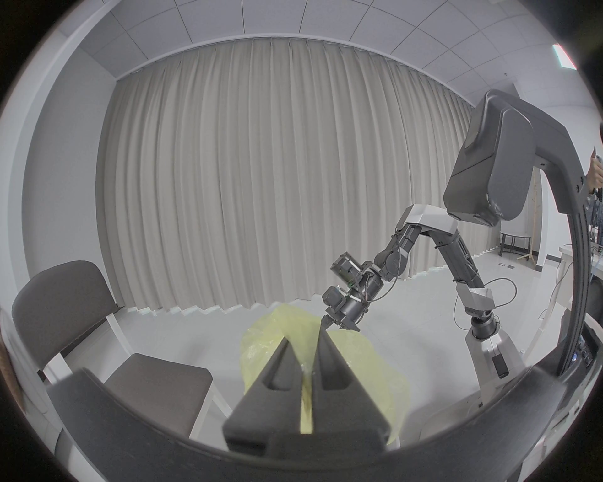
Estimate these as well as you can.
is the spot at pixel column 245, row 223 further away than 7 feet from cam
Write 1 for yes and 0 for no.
0
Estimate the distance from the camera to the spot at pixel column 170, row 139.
Approximately 3.6 feet.
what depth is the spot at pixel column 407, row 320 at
Its depth is about 3.3 feet.
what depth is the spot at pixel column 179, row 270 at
Depth: 4.2 feet.
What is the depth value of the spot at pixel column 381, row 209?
Close to 4.6 feet.
